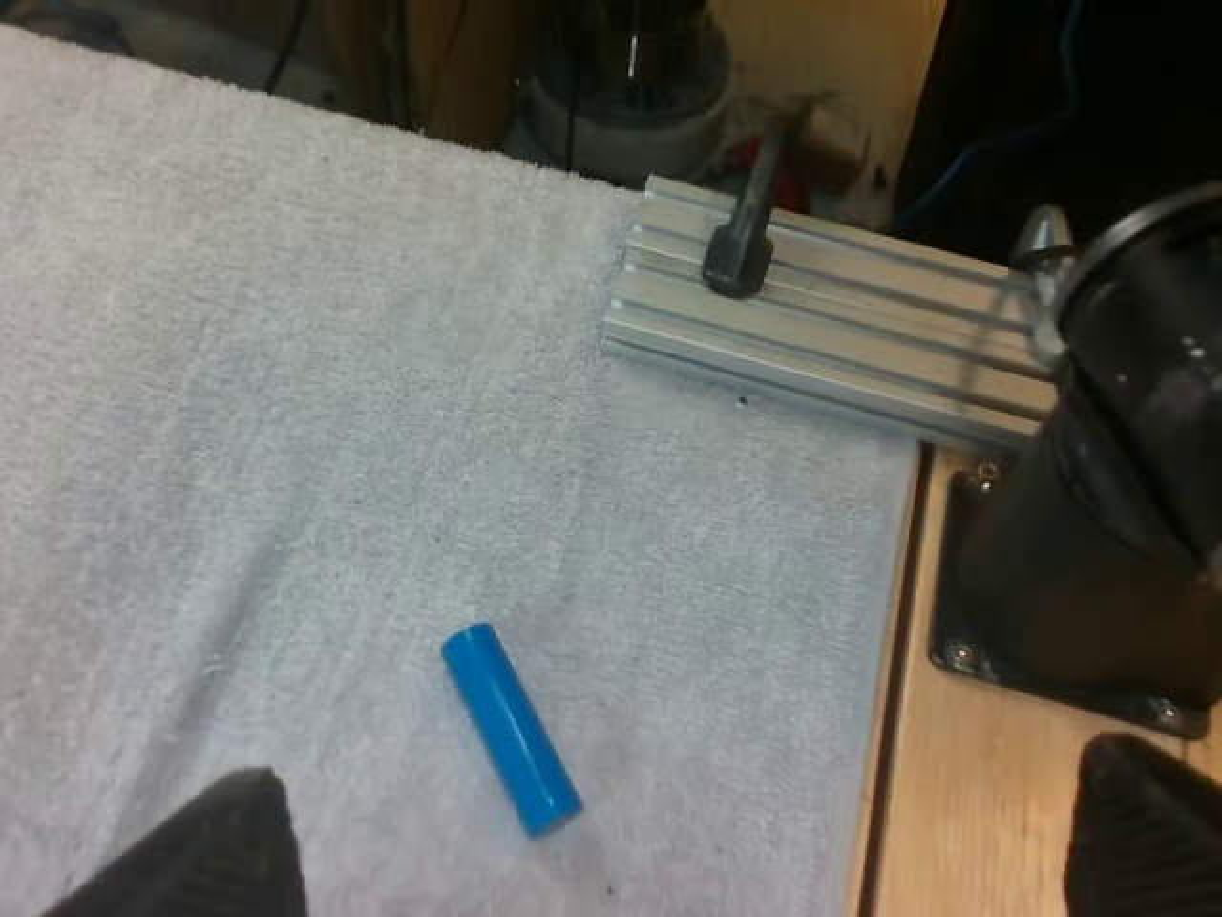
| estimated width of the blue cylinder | 1.7 cm |
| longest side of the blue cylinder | 6.5 cm |
